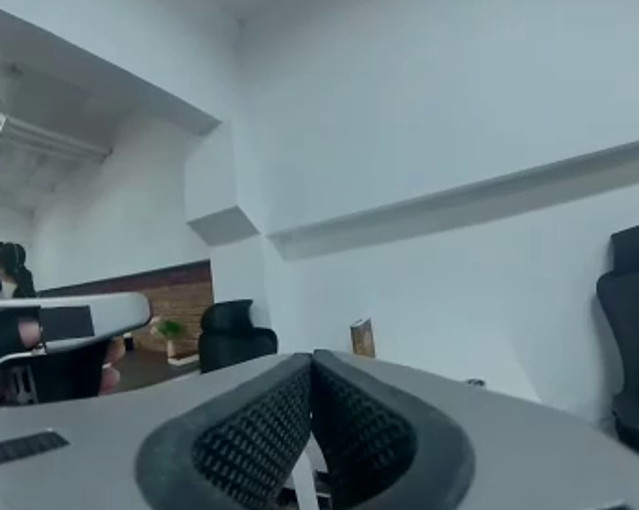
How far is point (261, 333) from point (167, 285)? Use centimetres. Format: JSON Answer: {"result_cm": 120.5}
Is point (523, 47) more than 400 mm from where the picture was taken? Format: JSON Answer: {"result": true}
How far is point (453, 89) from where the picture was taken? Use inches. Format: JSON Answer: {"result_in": 40.4}
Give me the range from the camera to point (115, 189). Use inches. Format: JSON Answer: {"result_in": 90.8}
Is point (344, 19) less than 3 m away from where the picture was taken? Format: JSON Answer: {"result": true}
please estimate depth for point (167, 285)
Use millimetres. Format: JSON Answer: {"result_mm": 2049}
